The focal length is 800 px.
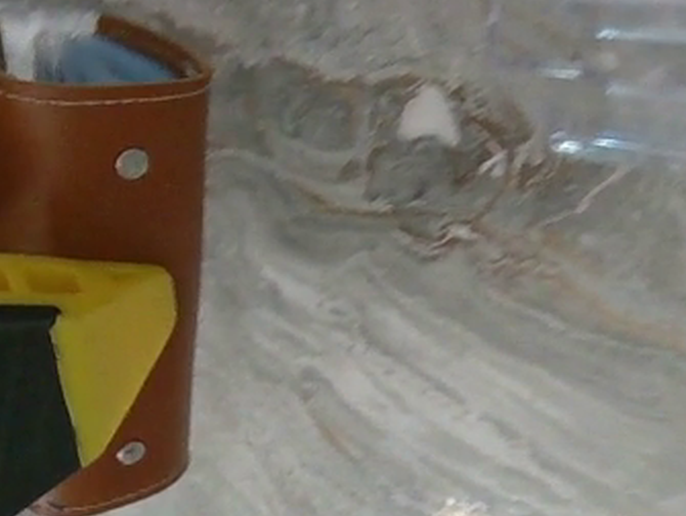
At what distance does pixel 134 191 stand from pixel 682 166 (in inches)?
5.30

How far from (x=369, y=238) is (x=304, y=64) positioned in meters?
0.065

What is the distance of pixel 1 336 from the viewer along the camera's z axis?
0.136m

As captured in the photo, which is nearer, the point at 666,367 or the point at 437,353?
the point at 666,367

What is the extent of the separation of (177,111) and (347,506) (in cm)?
16.3

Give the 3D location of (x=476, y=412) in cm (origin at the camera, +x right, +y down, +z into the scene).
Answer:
(4.1, 4.7, 24.1)

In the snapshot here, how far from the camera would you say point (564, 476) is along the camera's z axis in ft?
0.737

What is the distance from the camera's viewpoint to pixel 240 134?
29.4cm

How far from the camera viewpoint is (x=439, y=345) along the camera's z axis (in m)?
0.248

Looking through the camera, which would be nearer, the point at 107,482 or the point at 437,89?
the point at 107,482

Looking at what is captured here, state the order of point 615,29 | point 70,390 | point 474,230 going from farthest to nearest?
1. point 474,230
2. point 615,29
3. point 70,390

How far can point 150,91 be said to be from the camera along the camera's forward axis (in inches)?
6.15

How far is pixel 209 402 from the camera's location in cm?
31.2

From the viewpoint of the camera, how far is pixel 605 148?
21.2 centimetres

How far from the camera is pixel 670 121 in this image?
0.660 ft

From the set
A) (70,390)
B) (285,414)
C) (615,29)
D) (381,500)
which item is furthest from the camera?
(285,414)

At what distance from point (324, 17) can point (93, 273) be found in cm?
14.3

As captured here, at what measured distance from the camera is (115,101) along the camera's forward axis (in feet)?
0.503

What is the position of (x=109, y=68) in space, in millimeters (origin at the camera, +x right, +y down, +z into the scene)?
(-51, -41, 177)

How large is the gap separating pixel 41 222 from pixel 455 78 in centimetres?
13.0

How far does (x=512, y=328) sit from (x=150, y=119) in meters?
0.124

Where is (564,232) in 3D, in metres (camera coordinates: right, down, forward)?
(0.062, -0.007, 0.221)

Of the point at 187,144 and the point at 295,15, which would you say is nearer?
the point at 187,144
